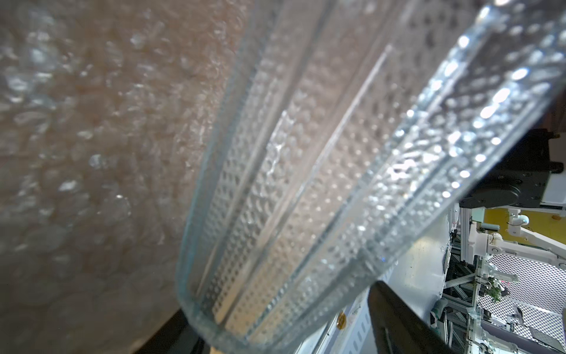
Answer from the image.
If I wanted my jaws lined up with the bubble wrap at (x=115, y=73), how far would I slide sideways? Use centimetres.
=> 6.9 centimeters to the left
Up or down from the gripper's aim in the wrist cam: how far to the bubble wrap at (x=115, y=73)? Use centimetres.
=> 8.7 centimeters up
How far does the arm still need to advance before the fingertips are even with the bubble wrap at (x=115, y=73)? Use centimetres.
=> Approx. 2.6 centimeters
